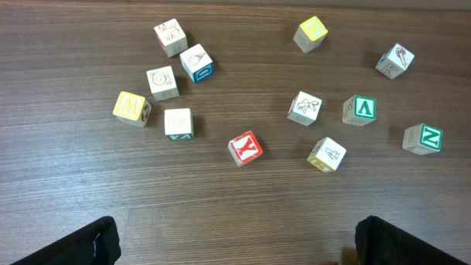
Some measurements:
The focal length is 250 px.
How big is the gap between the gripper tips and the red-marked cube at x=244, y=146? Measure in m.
roughly 0.198 m

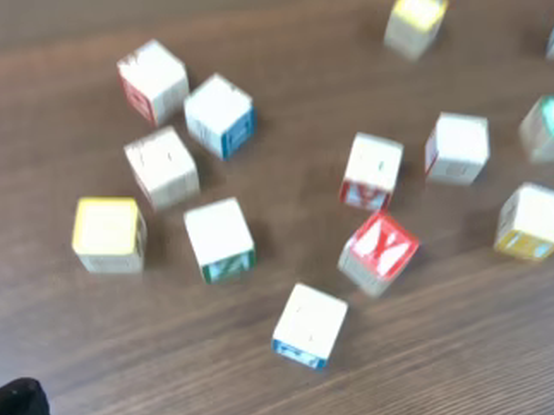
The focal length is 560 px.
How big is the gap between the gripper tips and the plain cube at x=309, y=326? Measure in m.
roughly 0.185 m

